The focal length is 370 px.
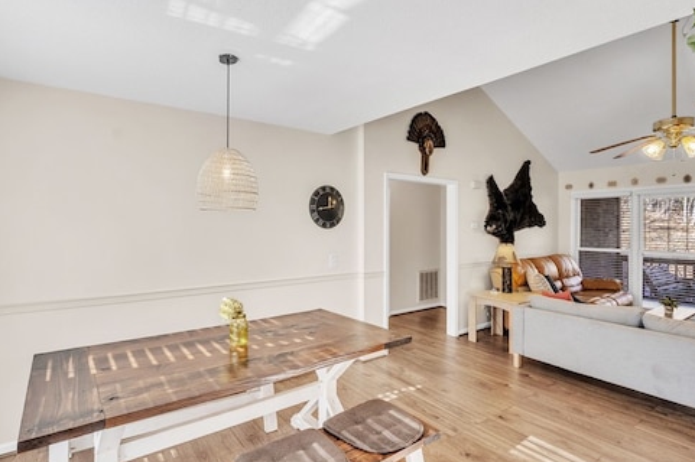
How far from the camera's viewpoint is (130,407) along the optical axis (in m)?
1.28

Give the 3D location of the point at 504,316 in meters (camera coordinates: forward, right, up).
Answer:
(5.12, 2.10, -1.17)

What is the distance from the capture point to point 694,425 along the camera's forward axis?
274 cm

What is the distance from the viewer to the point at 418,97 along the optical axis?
8.95 ft

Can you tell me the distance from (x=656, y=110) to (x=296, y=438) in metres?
5.26

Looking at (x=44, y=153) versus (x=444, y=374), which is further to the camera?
(x=444, y=374)

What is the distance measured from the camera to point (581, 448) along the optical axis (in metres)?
2.41

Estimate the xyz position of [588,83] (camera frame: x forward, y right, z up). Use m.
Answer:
(4.44, 2.74, 1.70)

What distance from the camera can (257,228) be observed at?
10.8ft

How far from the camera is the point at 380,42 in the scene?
75.4 inches

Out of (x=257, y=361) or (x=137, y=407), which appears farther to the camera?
(x=257, y=361)

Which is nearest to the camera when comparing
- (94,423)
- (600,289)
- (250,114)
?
(94,423)

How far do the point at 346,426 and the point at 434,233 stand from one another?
519cm

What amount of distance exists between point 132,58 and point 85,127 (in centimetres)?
81

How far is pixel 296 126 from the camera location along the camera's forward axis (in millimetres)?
3444

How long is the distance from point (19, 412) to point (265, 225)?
2142mm

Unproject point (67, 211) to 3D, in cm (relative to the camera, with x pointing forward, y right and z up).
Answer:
(237, -192, 13)

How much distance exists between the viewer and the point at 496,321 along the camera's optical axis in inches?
195

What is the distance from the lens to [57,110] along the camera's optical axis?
2.34m

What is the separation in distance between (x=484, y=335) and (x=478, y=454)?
277cm

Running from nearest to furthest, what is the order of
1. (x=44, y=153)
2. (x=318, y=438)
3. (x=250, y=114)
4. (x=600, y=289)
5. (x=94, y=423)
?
(x=94, y=423), (x=318, y=438), (x=44, y=153), (x=250, y=114), (x=600, y=289)

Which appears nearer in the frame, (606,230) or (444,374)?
(444,374)

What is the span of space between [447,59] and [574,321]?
2.55 metres
